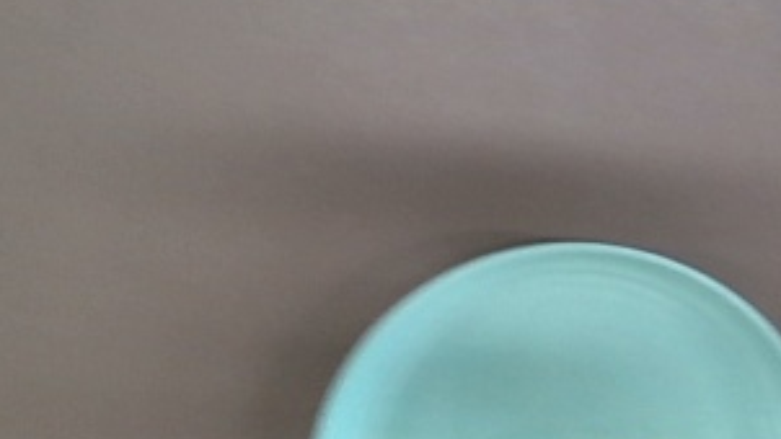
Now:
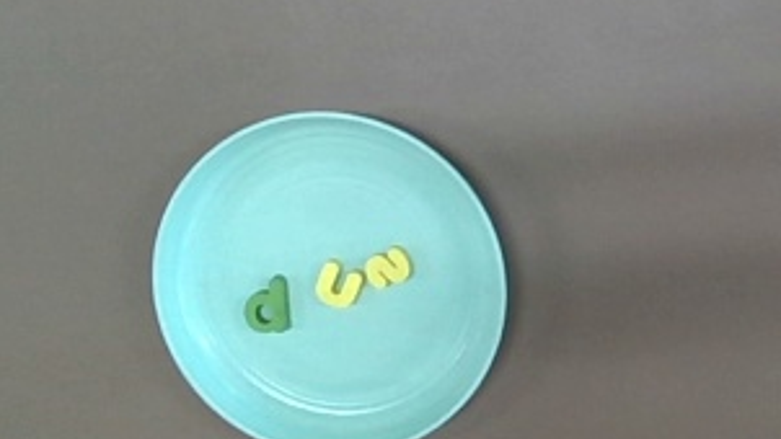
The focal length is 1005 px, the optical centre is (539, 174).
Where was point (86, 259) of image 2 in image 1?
[200, 377]
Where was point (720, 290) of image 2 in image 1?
out of view
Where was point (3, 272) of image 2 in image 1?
[67, 371]
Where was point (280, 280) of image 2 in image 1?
out of view
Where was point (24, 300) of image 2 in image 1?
[88, 418]
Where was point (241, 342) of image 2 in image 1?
out of view
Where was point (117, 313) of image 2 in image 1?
out of view
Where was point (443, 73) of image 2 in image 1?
out of view
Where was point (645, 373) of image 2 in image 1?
out of view
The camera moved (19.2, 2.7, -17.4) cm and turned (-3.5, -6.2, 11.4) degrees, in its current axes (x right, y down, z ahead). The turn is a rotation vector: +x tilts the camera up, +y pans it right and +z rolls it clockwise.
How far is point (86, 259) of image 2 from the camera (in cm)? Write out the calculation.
In image 1: (200, 377)
Lens distortion: small
Corrected for the turn = (200, 377) rotated by (3.5, 6.2, -11.4) degrees = (358, 359)
Parallax in x = 358 - 86 = 272 px
Pixels from centre = 358 - 539 = -181 px
Depth = (focal length × move right - pixels from centre × move ahead) / parallax = (1005 × 19.2 - (-181) × (-17.4)) / 272 = (19296 - 3149.4) / 272 = 16146.6 / 272 = 59.4 cm
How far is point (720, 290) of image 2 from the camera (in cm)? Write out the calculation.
In image 1: out of view, so can't triangulate
Depth by eye ≈ 56.1 cm
